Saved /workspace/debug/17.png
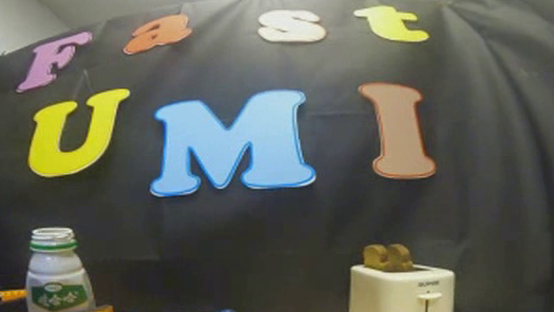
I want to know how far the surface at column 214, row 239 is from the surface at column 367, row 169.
388 mm

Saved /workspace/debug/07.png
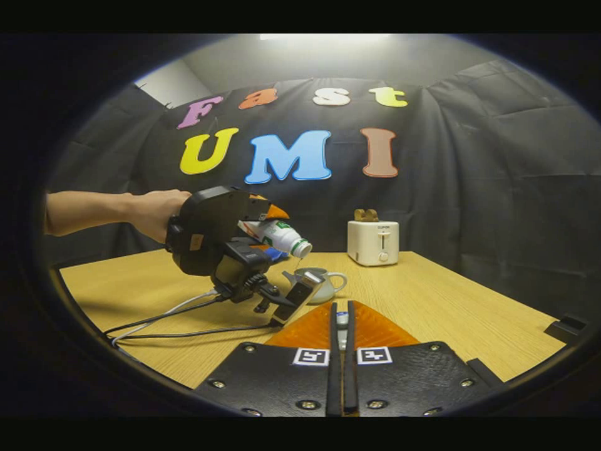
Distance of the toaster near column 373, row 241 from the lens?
527 mm

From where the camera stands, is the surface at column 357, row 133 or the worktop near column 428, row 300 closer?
the worktop near column 428, row 300

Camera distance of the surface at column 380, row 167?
718 mm

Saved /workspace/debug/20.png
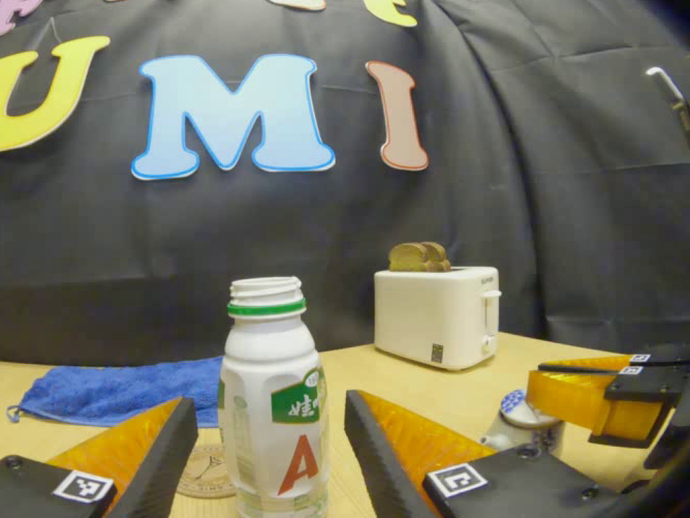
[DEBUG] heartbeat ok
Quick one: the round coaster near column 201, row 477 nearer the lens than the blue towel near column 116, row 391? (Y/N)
Y

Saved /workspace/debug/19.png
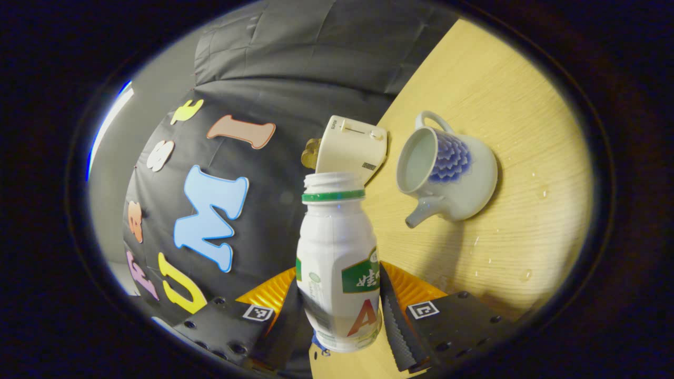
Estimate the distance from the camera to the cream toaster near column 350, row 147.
382 mm

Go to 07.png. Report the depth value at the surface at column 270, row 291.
206 mm

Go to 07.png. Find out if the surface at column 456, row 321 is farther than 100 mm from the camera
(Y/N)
Y

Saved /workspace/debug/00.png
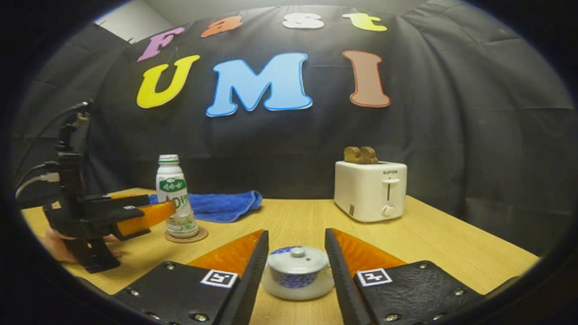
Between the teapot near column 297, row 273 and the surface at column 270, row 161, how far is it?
479 mm

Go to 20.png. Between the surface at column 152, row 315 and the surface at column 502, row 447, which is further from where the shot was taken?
the surface at column 152, row 315

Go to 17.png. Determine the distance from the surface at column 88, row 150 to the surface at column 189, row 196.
327 mm

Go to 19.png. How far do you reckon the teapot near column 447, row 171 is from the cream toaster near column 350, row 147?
308 mm

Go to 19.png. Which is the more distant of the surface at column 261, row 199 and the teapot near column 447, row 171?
the surface at column 261, row 199

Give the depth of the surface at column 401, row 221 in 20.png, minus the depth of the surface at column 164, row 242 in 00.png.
449 mm

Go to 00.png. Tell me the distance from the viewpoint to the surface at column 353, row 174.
424 mm

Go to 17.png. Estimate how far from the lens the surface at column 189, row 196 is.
688 mm

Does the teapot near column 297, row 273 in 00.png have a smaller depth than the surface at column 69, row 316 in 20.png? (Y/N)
Y

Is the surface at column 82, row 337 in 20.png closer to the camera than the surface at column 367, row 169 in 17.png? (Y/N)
Y

